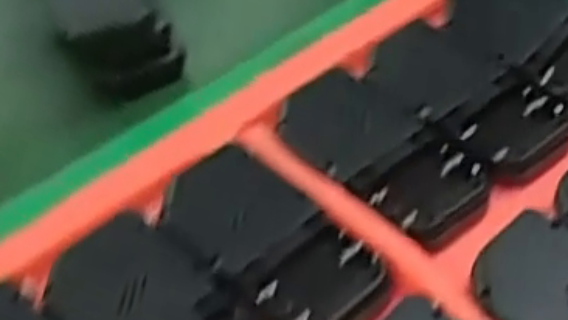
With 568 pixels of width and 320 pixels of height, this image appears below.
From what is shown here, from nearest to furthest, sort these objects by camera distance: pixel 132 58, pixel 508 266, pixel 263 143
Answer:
pixel 508 266 < pixel 263 143 < pixel 132 58

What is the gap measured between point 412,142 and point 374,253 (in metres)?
0.07

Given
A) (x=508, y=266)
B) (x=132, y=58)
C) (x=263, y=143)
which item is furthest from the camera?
(x=132, y=58)

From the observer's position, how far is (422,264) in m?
0.37

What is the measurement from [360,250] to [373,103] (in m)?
0.10

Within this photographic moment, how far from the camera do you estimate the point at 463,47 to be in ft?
1.51

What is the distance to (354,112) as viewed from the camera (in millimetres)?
443

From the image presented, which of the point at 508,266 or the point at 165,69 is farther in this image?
the point at 165,69

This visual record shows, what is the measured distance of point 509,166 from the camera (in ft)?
1.32

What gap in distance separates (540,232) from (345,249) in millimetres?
85

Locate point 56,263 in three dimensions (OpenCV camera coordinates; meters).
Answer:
(-0.097, 0.045, 0.391)

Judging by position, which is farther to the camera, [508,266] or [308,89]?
[308,89]

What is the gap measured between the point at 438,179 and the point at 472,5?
0.12 m

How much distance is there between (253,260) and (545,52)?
19.2 cm

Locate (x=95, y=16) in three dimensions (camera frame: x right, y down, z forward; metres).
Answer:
(-0.098, -0.075, 0.477)

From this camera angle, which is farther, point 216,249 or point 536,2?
point 536,2

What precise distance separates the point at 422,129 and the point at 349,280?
93mm

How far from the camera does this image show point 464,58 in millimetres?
456

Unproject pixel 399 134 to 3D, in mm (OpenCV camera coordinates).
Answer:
(57, -13, 428)

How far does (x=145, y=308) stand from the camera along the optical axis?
0.37 meters

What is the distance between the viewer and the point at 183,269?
1.232 feet

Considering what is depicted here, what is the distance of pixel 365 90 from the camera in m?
0.45

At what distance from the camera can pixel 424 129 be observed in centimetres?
42.1
